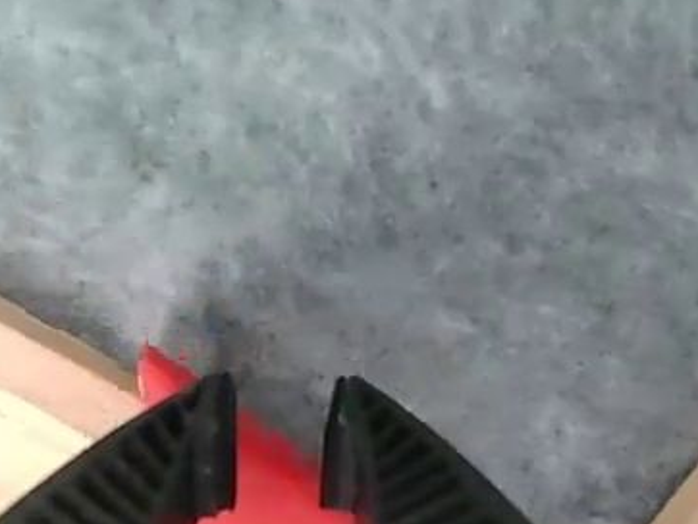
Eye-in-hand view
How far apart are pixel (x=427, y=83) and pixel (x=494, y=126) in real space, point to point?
0.012 m.
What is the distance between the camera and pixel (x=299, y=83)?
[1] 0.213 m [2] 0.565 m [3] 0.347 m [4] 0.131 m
[4] 0.131 m
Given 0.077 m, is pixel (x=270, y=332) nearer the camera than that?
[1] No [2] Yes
[1] No
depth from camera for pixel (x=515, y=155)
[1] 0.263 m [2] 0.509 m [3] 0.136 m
[3] 0.136 m
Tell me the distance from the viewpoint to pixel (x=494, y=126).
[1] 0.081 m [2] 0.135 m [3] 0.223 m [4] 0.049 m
[2] 0.135 m
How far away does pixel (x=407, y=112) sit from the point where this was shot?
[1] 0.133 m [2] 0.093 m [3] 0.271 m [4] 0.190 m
[1] 0.133 m
